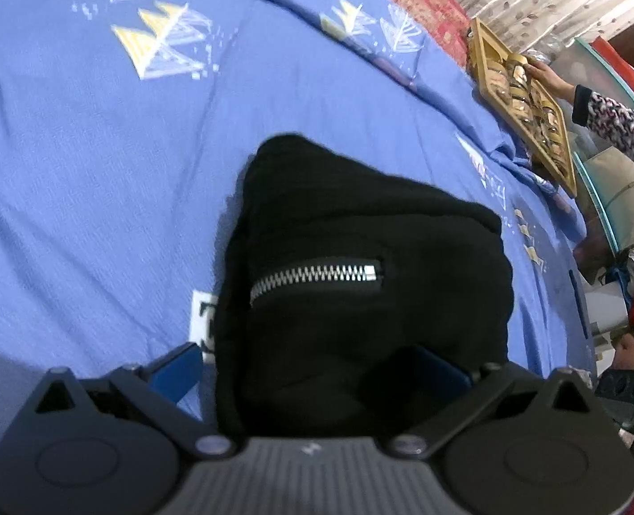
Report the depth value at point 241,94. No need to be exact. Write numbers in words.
Twenty-four centimetres.
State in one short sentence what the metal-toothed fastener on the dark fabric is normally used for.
It is used to open and close an opening in fabric, such as a pocket.
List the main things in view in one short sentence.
A folded black garment, a blue patterned sheet, a dark gripper, a tray of round items and a person's hand are in view.
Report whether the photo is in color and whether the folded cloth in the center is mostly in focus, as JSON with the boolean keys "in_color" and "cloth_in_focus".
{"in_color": true, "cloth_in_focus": true}
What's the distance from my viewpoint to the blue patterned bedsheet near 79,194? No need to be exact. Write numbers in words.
Fourteen centimetres.
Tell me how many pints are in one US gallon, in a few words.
Eight pints
